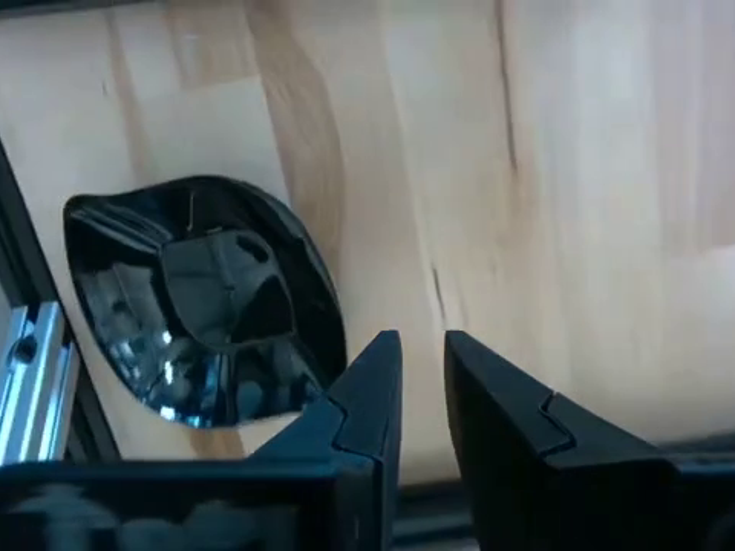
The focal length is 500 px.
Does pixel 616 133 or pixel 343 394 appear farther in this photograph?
pixel 616 133

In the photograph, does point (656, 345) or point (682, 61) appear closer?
point (682, 61)

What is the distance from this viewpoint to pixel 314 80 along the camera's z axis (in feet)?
0.56

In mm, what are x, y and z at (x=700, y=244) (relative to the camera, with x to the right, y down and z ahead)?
(124, -12, 179)

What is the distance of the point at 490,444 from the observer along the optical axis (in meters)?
0.08

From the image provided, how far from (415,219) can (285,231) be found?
4.8cm

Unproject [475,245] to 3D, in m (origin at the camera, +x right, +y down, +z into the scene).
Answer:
(0.040, -0.011, 0.183)

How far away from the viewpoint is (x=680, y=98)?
166 mm

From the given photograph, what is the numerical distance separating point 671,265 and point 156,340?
0.19 m

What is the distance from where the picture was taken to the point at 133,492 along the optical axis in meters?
0.03

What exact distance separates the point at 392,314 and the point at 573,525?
0.14m

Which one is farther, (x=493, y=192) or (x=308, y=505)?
(x=493, y=192)

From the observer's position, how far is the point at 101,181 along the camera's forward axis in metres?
0.18

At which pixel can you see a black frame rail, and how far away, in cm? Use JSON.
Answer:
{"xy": [16, 250], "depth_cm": 19.2}

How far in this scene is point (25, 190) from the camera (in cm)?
18.4

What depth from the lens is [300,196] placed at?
181 millimetres

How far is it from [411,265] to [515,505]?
12.3 centimetres

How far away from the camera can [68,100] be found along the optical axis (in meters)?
0.17
